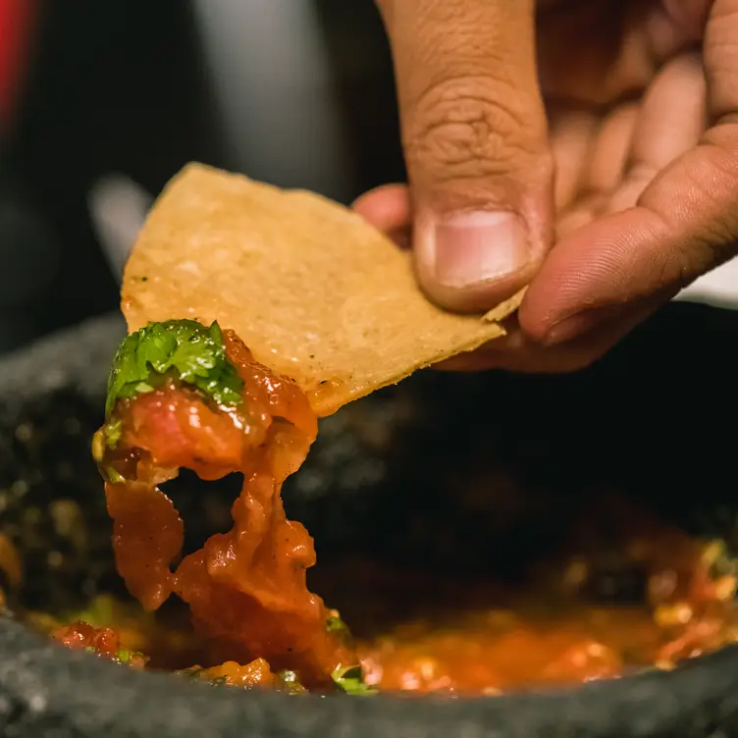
the cilantro seen at (175, 359) camera depth	199 mm
camera depth of the tortilla chip seen at (293, 285)	242 mm
depth of the surface at (74, 345)	259 mm
distance from the tortilla chip seen at (293, 285) to the cilantro seen at (175, 359)	46 mm
distance between the surface at (605, 84) and the surface at (407, 553)	103 mm
